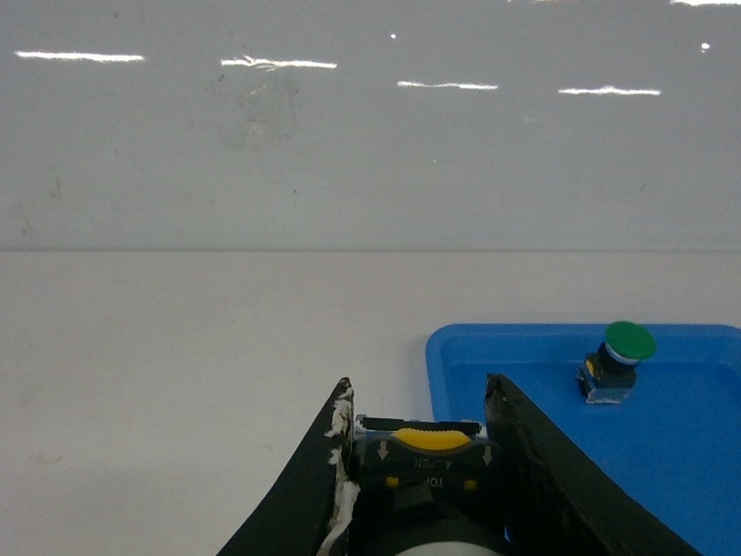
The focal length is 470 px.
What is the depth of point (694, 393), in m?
0.428
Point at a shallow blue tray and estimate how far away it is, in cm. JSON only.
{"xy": [667, 445], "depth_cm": 38.9}
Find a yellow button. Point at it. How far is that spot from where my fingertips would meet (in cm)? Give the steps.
Where the fingertips would meet: at (422, 397), depth ≈ 10.0 cm
Yellow button: at (433, 440), depth ≈ 8.3 cm
Forward = object depth - fingertip depth = 8.3 - 10.0 = -1.7 cm
Right of the fingertips ≈ 0.0 cm
Down from the fingertips ≈ 0.4 cm
Straight-line distance = √(forward² + right² + down²) = √((-1.7)² + 0.0² + 0.4²) = 1.7 cm
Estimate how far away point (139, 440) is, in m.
0.376
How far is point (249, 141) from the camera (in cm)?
50.4
